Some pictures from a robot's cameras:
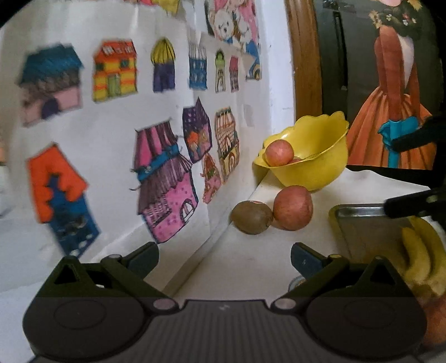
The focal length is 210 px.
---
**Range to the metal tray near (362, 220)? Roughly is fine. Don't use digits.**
Thirty-one centimetres

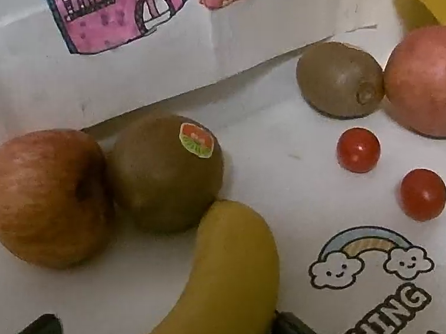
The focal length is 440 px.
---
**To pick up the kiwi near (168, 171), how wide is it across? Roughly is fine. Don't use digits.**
Five centimetres

